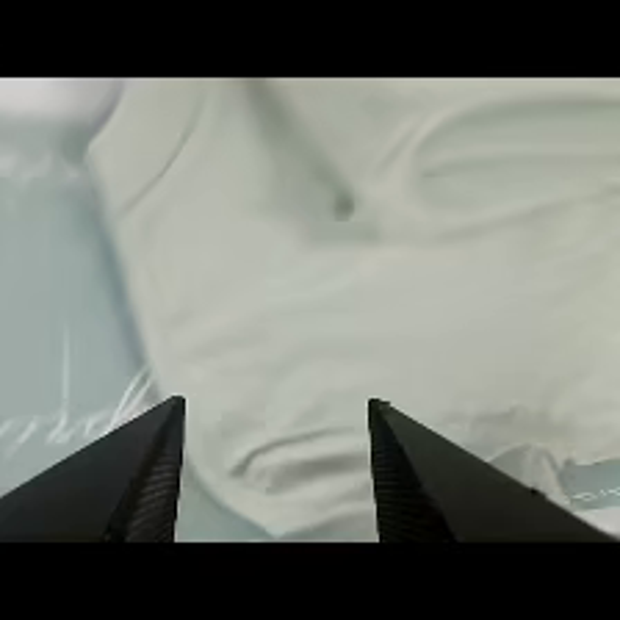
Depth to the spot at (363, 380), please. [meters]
0.315 m
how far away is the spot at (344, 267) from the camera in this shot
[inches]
10.5 in
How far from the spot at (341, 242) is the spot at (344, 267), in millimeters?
13 mm
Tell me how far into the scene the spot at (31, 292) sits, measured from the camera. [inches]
9.0 in
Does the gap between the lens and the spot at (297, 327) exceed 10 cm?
yes
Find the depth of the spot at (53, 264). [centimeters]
22.5 cm
